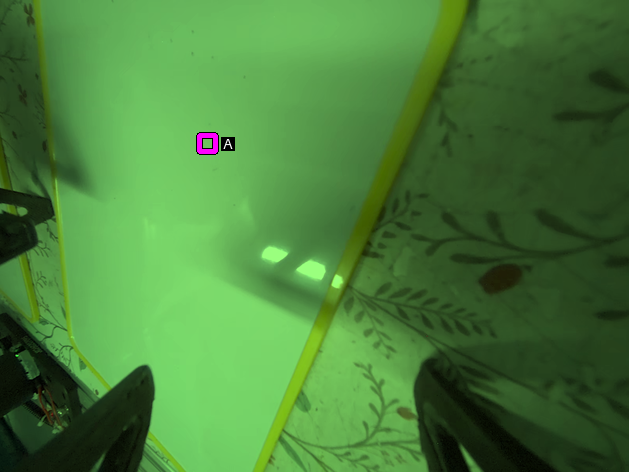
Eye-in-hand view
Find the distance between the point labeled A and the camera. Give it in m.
approx. 0.12 m

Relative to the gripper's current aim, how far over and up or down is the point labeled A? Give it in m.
left 0.04 m, up 0.07 m

